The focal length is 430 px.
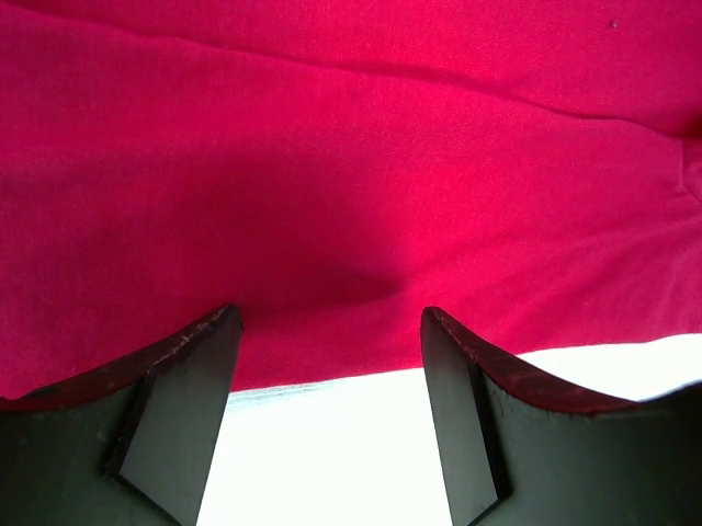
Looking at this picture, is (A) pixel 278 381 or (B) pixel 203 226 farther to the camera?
(A) pixel 278 381

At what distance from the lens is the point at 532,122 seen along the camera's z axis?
152 mm

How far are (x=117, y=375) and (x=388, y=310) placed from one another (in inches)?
4.12

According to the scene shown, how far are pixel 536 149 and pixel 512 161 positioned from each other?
1.0 centimetres

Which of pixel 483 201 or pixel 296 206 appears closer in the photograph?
pixel 296 206

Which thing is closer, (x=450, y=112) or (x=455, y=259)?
(x=450, y=112)

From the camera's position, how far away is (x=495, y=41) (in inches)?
5.35

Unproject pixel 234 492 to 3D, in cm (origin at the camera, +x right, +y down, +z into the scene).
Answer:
(-4.9, 10.2, 19.3)

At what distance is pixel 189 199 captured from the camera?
0.417ft

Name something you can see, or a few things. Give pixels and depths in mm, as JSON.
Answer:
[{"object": "hem", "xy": [329, 367], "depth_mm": 173}]

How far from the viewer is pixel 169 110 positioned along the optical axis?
116mm

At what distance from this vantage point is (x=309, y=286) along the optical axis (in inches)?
6.05

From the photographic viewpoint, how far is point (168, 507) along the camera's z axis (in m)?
0.094

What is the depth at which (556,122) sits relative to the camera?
6.11 inches

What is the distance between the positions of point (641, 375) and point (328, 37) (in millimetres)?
262

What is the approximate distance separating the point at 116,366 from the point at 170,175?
57 mm

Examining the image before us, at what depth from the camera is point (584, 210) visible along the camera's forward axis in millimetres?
178

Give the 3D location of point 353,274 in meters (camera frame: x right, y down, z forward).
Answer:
(0.004, 0.003, 0.157)
